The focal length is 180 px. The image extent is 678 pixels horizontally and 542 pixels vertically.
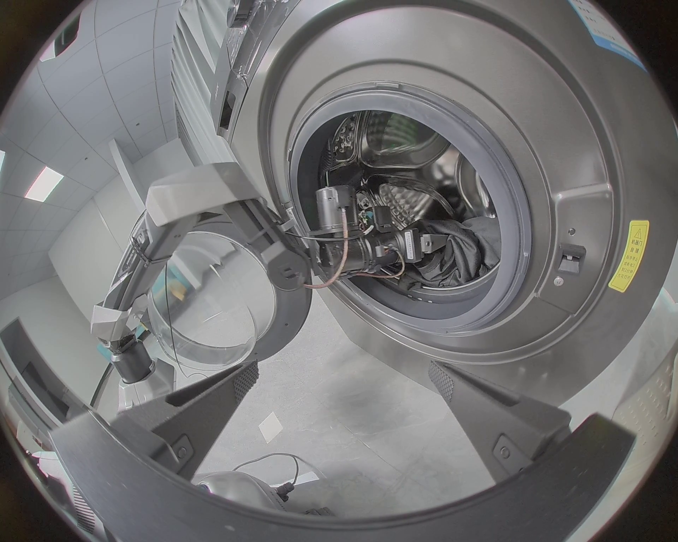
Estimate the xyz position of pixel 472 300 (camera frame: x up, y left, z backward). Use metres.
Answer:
(-0.040, -0.182, -0.214)

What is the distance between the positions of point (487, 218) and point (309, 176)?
32.7 centimetres

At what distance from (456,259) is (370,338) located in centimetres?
30.9

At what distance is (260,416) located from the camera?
55.7cm

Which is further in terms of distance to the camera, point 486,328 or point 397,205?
point 397,205

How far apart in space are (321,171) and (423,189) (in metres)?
0.272

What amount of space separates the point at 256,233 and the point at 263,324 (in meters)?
0.280

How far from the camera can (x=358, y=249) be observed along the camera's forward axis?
236 mm

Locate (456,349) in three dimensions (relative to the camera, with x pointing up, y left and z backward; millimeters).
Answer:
(-116, -172, -228)

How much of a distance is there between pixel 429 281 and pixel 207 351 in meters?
0.526

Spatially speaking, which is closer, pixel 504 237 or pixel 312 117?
pixel 504 237

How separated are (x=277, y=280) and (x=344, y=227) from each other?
0.105 meters

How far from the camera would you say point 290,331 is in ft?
1.401

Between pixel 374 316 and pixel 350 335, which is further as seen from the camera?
pixel 350 335

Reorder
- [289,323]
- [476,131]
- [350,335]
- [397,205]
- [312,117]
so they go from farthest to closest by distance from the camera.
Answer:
[350,335] > [397,205] > [289,323] > [312,117] > [476,131]

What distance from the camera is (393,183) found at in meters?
0.456

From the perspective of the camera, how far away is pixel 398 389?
0.469 metres

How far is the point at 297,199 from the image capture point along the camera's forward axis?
275 mm

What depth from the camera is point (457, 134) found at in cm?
8.3

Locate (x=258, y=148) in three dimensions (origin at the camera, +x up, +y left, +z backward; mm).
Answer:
(197, 129, -244)

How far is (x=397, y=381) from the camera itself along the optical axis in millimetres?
490

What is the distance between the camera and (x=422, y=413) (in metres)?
0.383

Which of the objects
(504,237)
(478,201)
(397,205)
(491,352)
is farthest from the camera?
(397,205)
